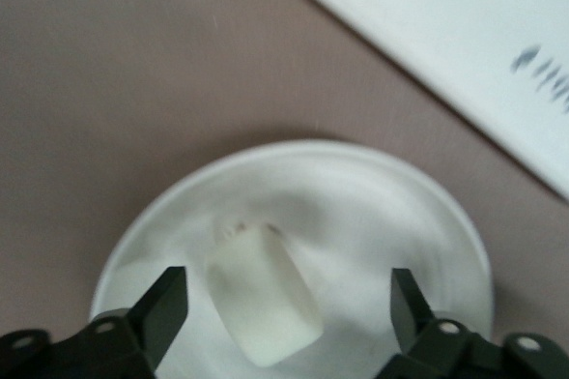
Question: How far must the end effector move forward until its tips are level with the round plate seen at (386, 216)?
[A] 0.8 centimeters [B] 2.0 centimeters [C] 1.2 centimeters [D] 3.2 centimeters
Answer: [D]

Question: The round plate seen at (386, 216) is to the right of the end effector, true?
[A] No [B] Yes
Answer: [B]

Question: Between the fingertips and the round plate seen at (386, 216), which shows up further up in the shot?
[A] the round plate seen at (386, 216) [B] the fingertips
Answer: [A]

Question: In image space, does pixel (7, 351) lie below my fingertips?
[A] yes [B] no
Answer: [A]

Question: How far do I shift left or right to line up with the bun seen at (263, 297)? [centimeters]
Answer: Left 1.1 centimeters.

